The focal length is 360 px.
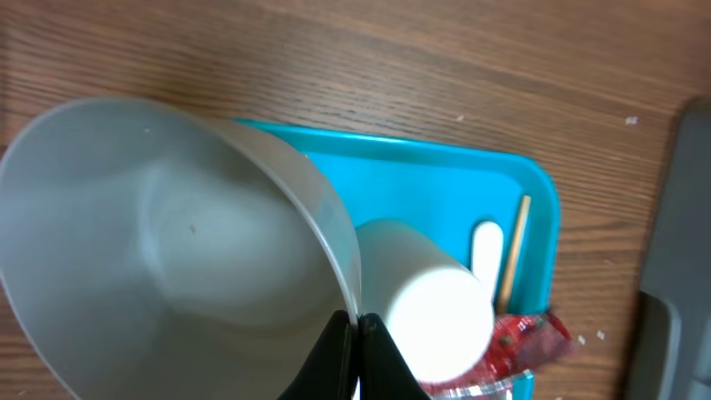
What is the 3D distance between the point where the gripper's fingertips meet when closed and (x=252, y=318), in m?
0.066

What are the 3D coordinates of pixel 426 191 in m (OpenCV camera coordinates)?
(0.049, -0.007, 0.252)

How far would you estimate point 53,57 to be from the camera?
0.634 feet

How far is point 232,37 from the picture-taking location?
21.4 centimetres

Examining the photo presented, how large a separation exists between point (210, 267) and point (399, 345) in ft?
0.307

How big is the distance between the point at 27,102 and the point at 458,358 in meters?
0.264

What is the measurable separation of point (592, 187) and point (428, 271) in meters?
0.205

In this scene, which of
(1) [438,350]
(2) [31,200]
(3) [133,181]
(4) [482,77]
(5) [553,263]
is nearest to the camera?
(2) [31,200]

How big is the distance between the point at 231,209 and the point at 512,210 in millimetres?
213

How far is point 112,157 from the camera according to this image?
0.383 ft

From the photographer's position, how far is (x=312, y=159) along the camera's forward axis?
231 millimetres

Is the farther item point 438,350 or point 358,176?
point 358,176

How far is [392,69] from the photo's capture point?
241 millimetres

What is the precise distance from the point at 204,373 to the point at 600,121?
32.3 cm

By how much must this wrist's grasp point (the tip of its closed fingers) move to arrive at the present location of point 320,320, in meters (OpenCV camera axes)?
(-0.013, 0.012, 0.042)

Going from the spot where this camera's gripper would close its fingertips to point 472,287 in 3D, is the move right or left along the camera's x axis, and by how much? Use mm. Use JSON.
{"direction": "right", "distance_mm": 57}

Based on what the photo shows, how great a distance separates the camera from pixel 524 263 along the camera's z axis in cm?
27.6

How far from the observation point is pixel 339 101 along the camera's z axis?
0.234m

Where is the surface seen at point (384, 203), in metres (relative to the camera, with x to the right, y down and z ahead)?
(0.019, 0.002, 0.247)

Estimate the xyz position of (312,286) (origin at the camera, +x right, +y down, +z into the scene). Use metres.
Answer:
(-0.017, 0.033, 0.139)

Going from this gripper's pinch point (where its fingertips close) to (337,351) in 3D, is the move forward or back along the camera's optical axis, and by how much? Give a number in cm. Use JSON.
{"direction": "back", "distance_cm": 2.5}

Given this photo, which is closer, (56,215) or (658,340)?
(56,215)

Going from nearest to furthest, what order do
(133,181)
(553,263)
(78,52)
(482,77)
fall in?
(133,181) → (78,52) → (482,77) → (553,263)

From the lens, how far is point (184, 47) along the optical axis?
0.208m

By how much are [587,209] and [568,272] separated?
0.054 meters

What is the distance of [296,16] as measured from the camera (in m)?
0.222

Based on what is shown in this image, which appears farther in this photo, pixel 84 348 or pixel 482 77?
pixel 482 77
